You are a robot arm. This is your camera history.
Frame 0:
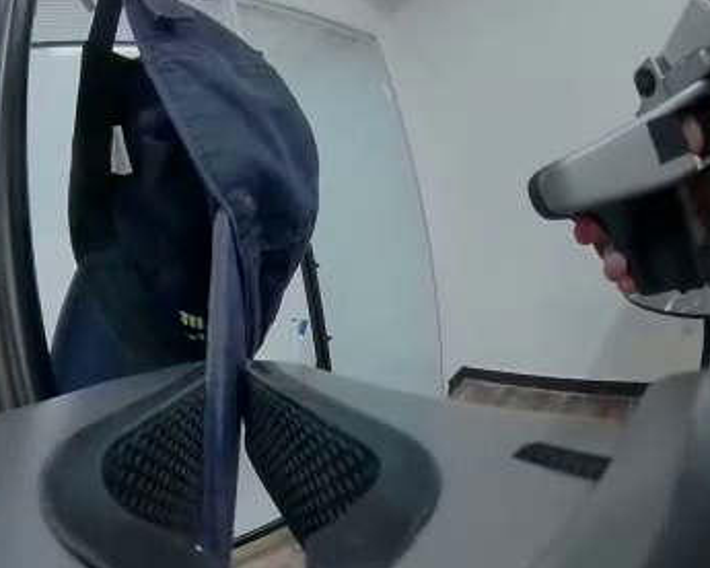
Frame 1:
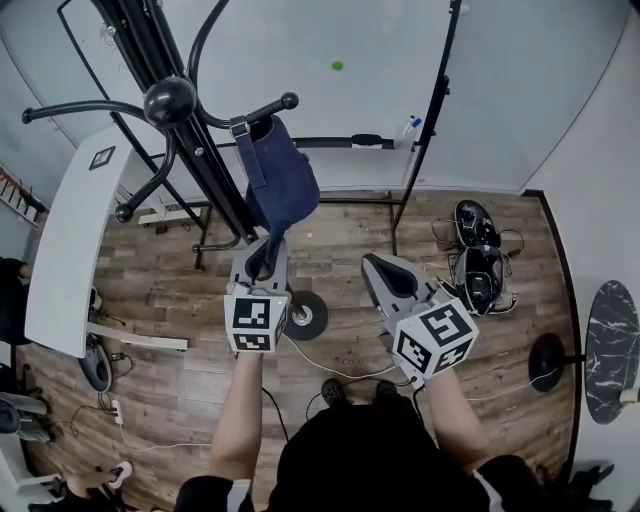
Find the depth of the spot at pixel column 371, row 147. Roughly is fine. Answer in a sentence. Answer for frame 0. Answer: From the lens, the spot at pixel column 371, row 147 is about 1.6 meters away.
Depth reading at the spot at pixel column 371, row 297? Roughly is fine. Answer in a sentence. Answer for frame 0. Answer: The camera is separated from the spot at pixel column 371, row 297 by 1.6 meters.
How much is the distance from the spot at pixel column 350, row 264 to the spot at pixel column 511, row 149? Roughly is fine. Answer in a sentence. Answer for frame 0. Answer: The straight-line distance between the spot at pixel column 350, row 264 and the spot at pixel column 511, row 149 is 1.1 meters.
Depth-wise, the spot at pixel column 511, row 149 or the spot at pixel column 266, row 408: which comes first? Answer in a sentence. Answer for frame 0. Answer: Comparing the spot at pixel column 511, row 149 with the spot at pixel column 266, row 408, the nearer to the camera is the spot at pixel column 266, row 408.
